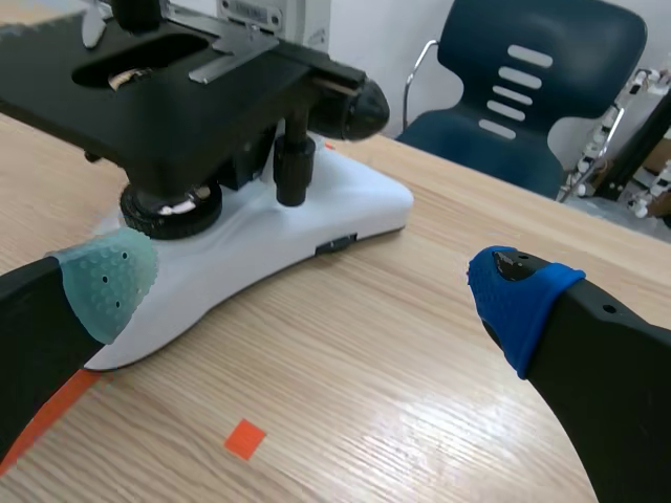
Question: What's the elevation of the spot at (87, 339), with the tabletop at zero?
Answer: 18.3 centimetres.

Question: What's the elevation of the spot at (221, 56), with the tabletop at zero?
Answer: 17.7 centimetres.

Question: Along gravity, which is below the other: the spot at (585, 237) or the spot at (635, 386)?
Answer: The spot at (585, 237).

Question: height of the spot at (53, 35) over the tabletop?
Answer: 17.8 centimetres.

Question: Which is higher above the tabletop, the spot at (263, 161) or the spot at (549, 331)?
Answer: The spot at (549, 331).

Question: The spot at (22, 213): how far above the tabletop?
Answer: 0.0 centimetres.

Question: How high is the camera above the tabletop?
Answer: 27.3 centimetres.

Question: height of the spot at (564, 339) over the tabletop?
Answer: 20.6 centimetres.

